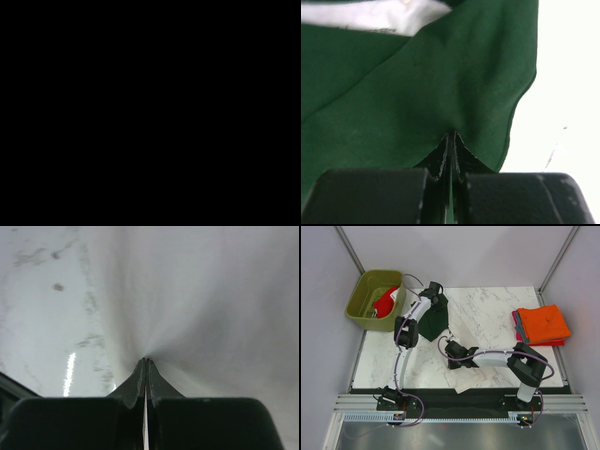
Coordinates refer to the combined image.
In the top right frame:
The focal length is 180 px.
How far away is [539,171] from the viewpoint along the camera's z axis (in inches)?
8.20

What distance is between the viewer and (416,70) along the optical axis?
14.4cm

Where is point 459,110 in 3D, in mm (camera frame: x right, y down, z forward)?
(5, -2, 161)

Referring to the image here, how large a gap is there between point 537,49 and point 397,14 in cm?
11.3

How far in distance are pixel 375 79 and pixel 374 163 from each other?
0.071 meters

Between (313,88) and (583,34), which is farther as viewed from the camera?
(583,34)

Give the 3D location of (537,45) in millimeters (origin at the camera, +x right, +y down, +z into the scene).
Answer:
(70, -56, 152)

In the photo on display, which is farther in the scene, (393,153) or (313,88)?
(393,153)

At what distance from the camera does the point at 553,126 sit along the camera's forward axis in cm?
19.0

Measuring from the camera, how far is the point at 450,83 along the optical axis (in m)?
0.153

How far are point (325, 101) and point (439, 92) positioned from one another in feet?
0.282

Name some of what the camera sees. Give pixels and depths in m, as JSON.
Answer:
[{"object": "dark green sleeve", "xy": [418, 93], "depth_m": 0.148}]

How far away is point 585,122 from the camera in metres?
0.204

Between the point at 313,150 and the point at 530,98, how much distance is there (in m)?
0.187

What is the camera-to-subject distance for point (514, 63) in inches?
6.03

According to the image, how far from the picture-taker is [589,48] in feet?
0.554

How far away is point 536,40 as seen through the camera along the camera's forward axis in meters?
0.147
